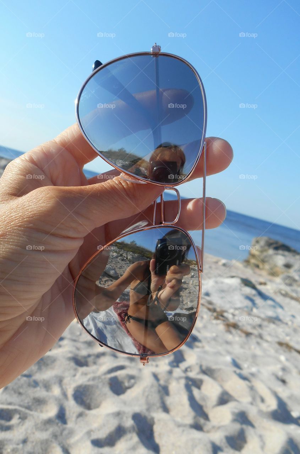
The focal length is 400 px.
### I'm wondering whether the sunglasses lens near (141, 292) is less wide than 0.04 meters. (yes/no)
no

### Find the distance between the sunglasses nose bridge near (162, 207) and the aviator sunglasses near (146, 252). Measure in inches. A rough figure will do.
1 inch

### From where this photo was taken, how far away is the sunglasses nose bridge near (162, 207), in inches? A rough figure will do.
7 inches

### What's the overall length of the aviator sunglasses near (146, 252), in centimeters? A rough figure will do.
13 centimeters

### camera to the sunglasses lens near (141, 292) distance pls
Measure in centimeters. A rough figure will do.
17 centimeters

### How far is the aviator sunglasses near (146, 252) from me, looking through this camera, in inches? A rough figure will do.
7 inches

